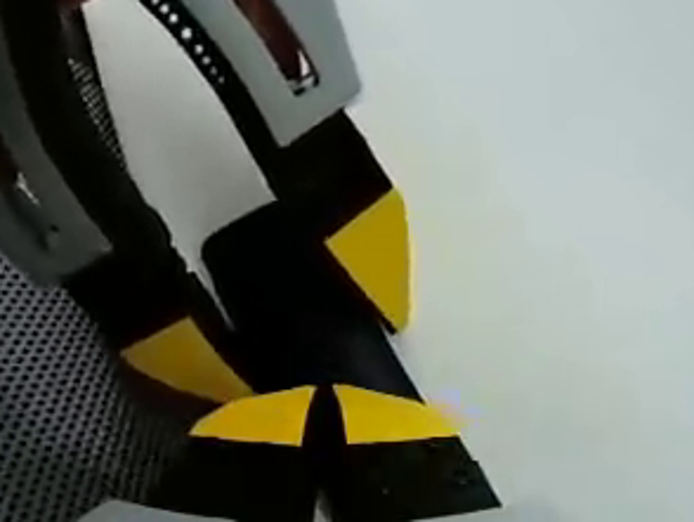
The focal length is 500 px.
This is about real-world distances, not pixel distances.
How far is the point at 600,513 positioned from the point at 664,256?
0.289ft

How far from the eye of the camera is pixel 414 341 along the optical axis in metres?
0.150

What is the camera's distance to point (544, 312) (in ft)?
0.485

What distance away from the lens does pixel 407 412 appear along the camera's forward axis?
10.5 centimetres

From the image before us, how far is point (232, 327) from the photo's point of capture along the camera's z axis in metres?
0.144

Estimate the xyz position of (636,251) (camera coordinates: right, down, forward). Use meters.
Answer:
(0.097, 0.001, 0.148)

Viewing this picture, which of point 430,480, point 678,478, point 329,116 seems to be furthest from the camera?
point 678,478

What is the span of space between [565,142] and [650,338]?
7.4 cm

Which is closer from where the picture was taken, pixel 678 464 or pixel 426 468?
pixel 426 468

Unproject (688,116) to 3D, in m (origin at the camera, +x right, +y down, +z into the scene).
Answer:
(0.132, -0.048, 0.153)

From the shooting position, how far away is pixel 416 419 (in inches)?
4.01

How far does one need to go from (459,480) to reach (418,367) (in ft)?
0.221

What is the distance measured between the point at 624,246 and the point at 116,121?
7.56 inches

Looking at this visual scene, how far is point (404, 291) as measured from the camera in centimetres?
14.6

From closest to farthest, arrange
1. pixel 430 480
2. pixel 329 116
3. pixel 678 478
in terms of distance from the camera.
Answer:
pixel 430 480
pixel 329 116
pixel 678 478

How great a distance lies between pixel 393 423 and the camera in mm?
100

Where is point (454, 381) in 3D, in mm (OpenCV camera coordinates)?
(32, 37, 146)

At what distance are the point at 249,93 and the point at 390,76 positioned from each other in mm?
87

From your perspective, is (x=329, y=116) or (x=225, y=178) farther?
(x=225, y=178)

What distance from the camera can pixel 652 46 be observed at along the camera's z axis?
16.0 centimetres

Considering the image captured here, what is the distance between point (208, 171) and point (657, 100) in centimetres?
17.0

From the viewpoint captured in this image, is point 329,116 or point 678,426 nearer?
point 329,116

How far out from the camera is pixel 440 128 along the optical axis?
0.163 meters
